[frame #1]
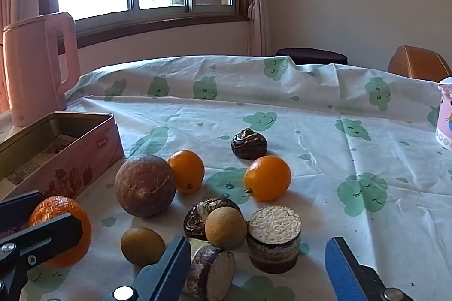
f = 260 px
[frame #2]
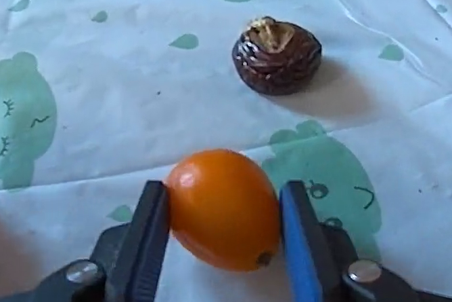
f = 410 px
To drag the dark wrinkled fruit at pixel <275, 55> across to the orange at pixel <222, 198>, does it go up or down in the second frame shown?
Down.
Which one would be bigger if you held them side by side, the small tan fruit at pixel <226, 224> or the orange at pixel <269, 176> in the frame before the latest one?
The orange.
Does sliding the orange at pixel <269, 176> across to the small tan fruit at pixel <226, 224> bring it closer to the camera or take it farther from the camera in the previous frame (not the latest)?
Closer.
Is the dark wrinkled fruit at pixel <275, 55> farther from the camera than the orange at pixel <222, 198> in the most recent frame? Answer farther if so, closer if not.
Farther.
